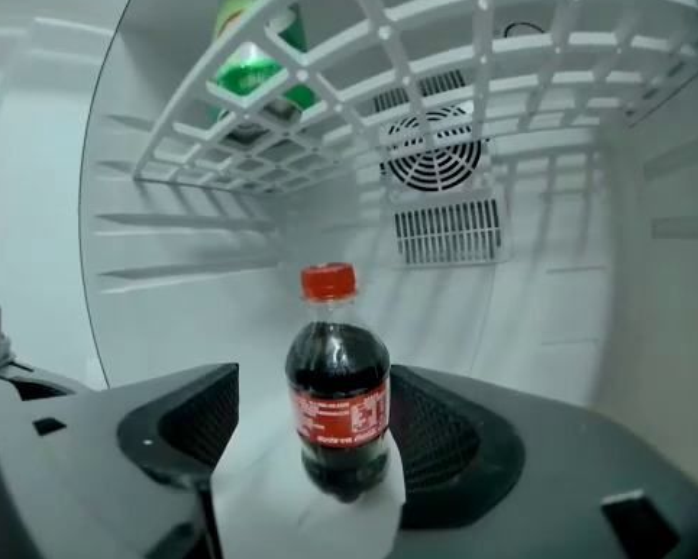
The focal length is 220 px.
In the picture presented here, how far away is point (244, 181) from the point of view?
16.7cm

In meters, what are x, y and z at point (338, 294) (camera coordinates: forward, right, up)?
(0.108, -0.005, -0.008)

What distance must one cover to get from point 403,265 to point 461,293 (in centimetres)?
5.6

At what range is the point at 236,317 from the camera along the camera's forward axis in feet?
0.626

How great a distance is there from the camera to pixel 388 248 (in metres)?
0.206

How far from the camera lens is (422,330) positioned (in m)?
0.205

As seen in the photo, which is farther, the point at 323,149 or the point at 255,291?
the point at 255,291

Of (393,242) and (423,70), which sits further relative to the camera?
(393,242)

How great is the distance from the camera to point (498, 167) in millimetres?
152

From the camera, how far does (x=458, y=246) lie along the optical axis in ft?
0.590

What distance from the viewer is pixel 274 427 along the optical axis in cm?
22.4

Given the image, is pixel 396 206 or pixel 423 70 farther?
pixel 396 206

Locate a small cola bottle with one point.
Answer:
(339,407)

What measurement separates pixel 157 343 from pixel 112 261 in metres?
0.070

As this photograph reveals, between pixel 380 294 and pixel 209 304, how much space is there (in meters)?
0.160

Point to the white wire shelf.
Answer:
[455, 51]

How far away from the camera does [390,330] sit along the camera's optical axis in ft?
0.718

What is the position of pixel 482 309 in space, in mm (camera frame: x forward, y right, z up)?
(179, 115, -26)

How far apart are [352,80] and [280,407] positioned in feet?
1.248
